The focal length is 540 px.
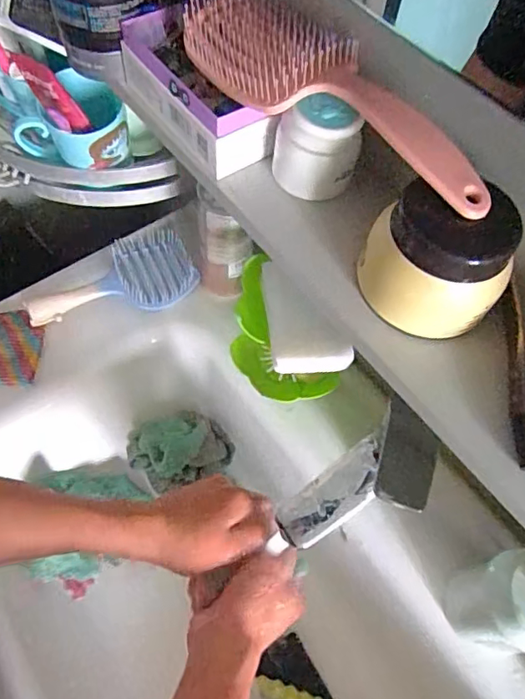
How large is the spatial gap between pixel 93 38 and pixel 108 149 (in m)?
0.15

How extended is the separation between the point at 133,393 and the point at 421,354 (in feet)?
1.27

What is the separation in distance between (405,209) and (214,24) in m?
0.19

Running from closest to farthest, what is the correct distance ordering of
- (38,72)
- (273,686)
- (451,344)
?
(451,344), (38,72), (273,686)

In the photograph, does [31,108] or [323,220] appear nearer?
[323,220]

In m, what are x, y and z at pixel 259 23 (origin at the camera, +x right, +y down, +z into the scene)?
(-0.002, -0.204, 0.319)

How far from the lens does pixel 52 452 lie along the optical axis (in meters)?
0.59

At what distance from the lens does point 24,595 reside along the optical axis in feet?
1.70

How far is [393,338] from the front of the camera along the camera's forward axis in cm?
31.2

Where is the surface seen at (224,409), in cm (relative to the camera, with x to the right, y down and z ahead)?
(-4.4, 6.9, 63.5)

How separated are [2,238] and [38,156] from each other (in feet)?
0.68

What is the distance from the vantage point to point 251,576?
43.8 cm

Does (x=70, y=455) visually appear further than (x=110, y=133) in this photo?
Yes

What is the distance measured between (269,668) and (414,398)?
395mm

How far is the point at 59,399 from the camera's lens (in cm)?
57.6

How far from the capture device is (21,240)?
0.72 m

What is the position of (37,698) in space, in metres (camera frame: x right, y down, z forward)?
(-0.187, 0.287, 0.471)

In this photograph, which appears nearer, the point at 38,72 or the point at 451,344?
the point at 451,344

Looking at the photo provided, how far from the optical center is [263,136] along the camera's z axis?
35.6 centimetres

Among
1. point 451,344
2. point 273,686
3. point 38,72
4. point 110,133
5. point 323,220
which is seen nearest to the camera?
point 451,344

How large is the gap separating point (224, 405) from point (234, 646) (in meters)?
0.27

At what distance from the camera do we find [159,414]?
2.086 feet

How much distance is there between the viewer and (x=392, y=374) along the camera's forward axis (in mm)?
309
